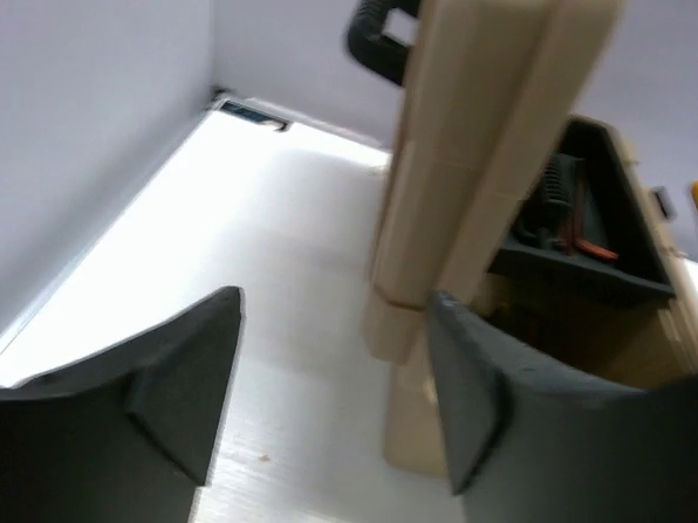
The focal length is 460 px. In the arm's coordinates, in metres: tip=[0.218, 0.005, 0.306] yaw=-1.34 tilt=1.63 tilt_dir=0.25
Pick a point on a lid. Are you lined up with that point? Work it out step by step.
Lid: at (486, 114)
Where the gripper would land if lowered vertically: (241, 515)
Offset right in the image: about 0.035 m
Offset up in the image: about 0.039 m
Image right, in the arm's axes = (cos(yaw), sin(yaw)) = (cos(-1.34), sin(-1.34)) = (0.229, -0.973)
Image up, in the arm's axes = (-sin(yaw), cos(yaw)) = (0.973, 0.229)
Move = offset right * image right + offset up * image up = 0.035 * (0.229, -0.973) + 0.039 * (0.973, 0.229) = (0.046, -0.025) m
Goal = tip + move = (0.218, 0.005) + (0.046, -0.025) = (0.264, -0.020) m
Length of the move = sqrt(0.046^2 + (-0.025)^2) = 0.052 m
Lined up (within 0.02 m)? 0.052 >= 0.02, so no
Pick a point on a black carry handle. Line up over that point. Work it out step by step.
Black carry handle: at (381, 20)
Where the gripper would land if lowered vertically: (241, 515)
Offset right in the image: about 0.025 m
Offset up in the image: about 0.242 m
Image right, in the arm's axes = (cos(yaw), sin(yaw)) = (cos(-1.34), sin(-1.34)) = (0.229, -0.973)
Image up, in the arm's axes = (-sin(yaw), cos(yaw)) = (0.973, 0.229)
Move = offset right * image right + offset up * image up = 0.025 * (0.229, -0.973) + 0.242 * (0.973, 0.229) = (0.241, 0.031) m
Goal = tip + move = (0.218, 0.005) + (0.241, 0.031) = (0.459, 0.036) m
Length of the move = sqrt(0.241^2 + 0.031^2) = 0.243 m
Lined up to begin with (within 0.02 m)? 0.243 >= 0.02, so no
